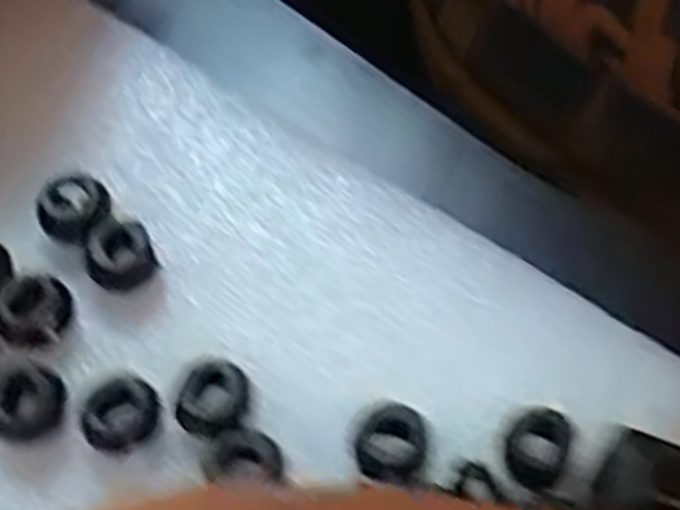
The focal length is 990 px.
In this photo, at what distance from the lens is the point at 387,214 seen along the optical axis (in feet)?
0.849

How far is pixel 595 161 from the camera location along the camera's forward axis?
1.018 ft

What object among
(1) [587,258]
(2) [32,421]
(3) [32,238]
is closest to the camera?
(2) [32,421]

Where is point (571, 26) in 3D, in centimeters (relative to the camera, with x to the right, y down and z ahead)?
(6.5, -6.4, 27.5)

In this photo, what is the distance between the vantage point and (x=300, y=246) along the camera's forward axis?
257mm

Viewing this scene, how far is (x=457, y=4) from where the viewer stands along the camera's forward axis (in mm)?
335

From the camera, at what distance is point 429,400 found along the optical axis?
23.8 centimetres

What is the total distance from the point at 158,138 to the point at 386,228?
6.6 cm

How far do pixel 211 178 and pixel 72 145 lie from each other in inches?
1.52

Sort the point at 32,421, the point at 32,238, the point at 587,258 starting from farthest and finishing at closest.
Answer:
1. the point at 587,258
2. the point at 32,238
3. the point at 32,421

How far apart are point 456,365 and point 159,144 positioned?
3.90 inches

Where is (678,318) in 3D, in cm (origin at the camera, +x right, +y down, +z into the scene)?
(10.6, 2.0, 30.5)

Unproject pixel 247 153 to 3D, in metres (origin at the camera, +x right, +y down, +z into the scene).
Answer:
(-0.025, -0.027, 0.268)

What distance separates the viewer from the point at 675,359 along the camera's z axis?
234 millimetres

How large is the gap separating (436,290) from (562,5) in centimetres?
9.1

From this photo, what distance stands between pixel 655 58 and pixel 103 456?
16.9 cm

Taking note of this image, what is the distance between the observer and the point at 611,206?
311mm

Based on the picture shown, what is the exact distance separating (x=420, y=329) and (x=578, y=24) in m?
0.099

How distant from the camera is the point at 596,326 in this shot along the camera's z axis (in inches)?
9.46

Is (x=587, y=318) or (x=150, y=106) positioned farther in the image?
(x=150, y=106)

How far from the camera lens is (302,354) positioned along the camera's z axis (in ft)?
0.801

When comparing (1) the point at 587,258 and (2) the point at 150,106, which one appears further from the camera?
(1) the point at 587,258

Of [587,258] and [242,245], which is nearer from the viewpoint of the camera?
[242,245]
